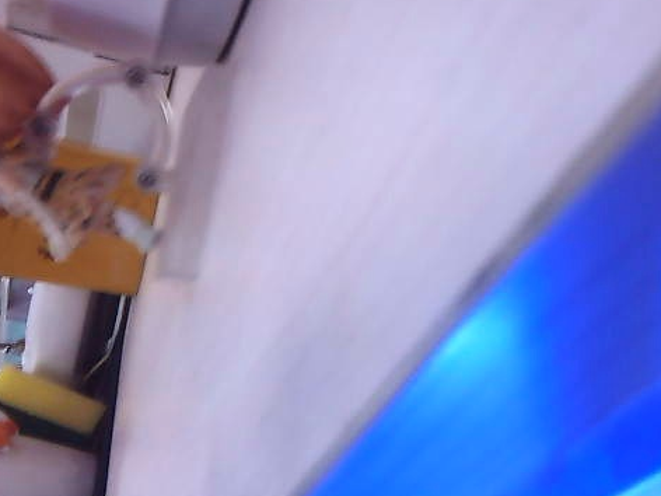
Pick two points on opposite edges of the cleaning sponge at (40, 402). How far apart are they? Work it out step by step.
Physical size ≈ 3.6 cm
Endpoints: (27, 434), (49, 382)
Size in the image = √((49 - 27)² + (434 - 382)²) = 56 px
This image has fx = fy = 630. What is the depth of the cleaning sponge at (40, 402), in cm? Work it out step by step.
Depth = focal length · physical size / size in the image = 630 · 3.6 / 56 = 40.5 cm
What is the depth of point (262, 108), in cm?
13.3
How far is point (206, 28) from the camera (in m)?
0.184
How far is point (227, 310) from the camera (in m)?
0.127
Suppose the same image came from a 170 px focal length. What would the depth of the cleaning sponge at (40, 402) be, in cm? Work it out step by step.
Depth = focal length · physical size / size in the image = 170 · 3.6 / 56 = 10.9 cm
